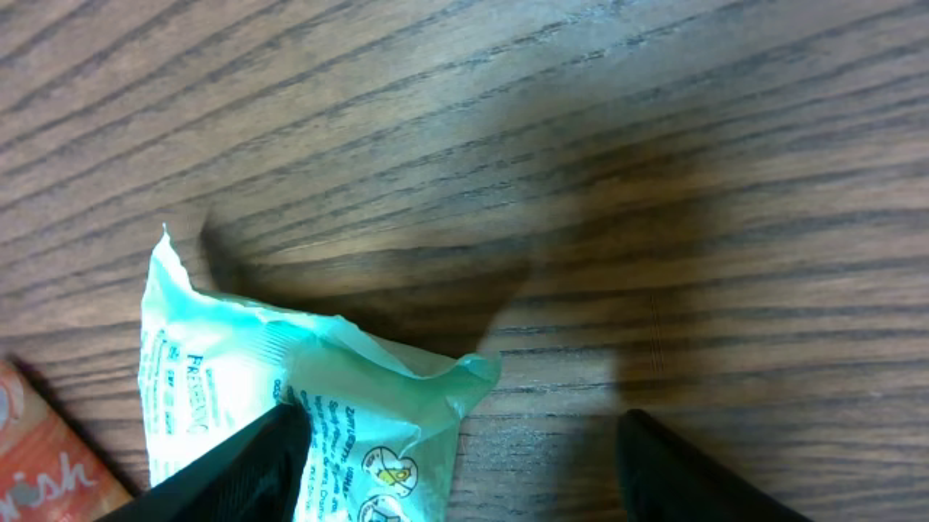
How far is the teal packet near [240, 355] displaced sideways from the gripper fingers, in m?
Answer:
left 0.046 m
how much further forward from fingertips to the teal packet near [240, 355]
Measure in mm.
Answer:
roughly 8 mm
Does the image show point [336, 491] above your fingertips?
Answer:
no
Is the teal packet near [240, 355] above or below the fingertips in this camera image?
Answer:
above
